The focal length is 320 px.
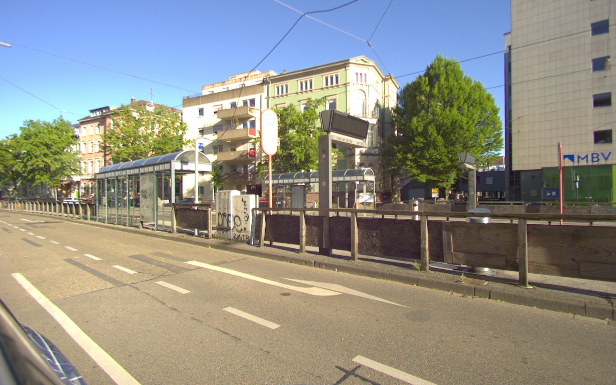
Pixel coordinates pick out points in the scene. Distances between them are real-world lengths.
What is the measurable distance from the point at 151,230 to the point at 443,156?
25.2 m

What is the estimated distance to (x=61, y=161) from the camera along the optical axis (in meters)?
55.2

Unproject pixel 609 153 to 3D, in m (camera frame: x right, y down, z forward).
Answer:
(27.60, -3.36, 28.86)

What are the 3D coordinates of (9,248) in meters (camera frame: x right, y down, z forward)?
(-8.66, 1.65, 9.43)

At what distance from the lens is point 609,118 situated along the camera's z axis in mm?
28943

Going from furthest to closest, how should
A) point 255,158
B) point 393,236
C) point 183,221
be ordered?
point 255,158
point 183,221
point 393,236

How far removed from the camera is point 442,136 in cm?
3314

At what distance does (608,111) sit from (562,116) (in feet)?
10.5

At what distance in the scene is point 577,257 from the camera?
4209 millimetres

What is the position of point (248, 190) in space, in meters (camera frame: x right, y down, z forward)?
(-7.87, -0.16, 45.77)

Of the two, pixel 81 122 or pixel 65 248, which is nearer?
pixel 65 248

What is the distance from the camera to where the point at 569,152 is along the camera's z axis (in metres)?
30.7

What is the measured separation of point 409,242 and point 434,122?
26.3 metres

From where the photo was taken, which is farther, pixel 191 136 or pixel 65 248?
pixel 191 136

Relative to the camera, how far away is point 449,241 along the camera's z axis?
5309mm

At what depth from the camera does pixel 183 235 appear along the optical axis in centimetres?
1095

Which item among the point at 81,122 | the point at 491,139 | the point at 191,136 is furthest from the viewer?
the point at 81,122

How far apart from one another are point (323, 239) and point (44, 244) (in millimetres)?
9118

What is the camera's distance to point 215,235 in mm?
11296

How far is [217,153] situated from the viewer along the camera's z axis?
45145mm

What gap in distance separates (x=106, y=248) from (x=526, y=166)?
37456mm

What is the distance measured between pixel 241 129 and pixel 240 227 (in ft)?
117

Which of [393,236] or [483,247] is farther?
[393,236]
